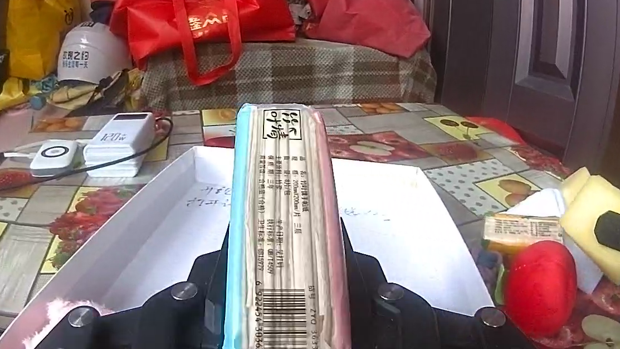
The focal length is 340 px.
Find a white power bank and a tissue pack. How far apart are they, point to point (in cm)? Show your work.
White power bank: pixel (122, 139), depth ≈ 39.0 cm
Tissue pack: pixel (286, 233), depth ≈ 7.8 cm
Gap in the image plane ≈ 20.2 cm
Depth gap = 39.0 - 7.8 = 31.2 cm
Straight-line distance = √(gap in the image plane² + depth gap²) = √(20.2² + 31.2²) = 37.2 cm
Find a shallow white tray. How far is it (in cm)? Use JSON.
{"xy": [155, 194], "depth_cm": 29.0}
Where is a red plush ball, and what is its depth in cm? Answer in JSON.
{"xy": [540, 286], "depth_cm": 15.5}
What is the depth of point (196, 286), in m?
0.077
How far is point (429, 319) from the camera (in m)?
0.065
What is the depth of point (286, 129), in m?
0.097
